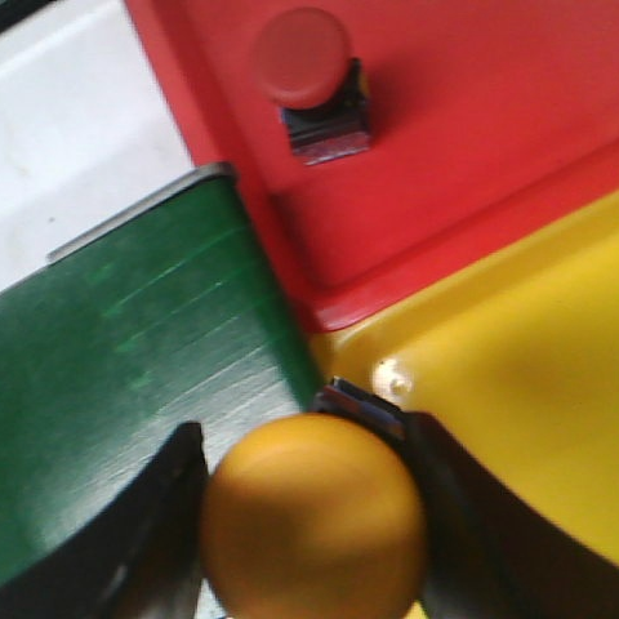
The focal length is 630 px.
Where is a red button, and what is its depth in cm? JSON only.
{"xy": [301, 50], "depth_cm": 22.5}
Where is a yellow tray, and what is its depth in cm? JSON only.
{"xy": [562, 355], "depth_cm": 26.0}
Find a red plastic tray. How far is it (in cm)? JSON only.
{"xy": [516, 110], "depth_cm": 28.0}
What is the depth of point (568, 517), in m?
0.25
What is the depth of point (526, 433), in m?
0.26
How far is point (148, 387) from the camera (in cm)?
22.9
